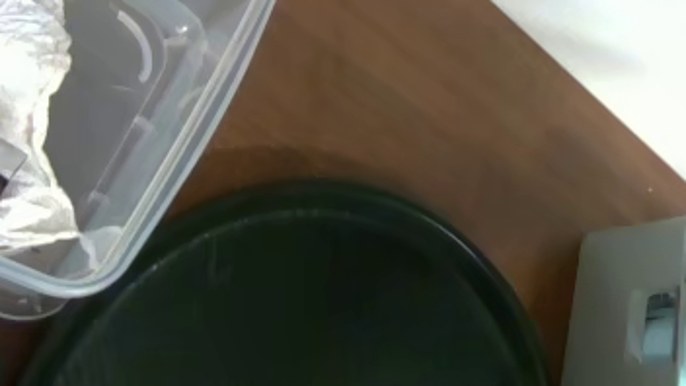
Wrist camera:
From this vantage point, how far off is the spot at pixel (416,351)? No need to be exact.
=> 17 inches
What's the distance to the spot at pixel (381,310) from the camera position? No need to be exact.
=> 16 inches
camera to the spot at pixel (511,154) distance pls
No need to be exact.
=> 21 inches
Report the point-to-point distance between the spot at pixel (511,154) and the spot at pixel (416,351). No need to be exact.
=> 8 inches
